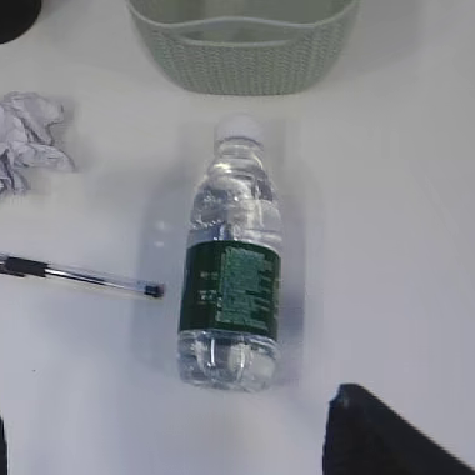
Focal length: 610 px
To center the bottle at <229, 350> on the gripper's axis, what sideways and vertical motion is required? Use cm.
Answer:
right 4.3 cm, down 11.0 cm
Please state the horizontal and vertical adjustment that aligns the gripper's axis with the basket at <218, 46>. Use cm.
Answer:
right 4.2 cm, up 4.5 cm
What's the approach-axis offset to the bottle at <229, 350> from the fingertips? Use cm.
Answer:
20.0 cm
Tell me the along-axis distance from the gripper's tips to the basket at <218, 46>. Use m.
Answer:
0.309 m
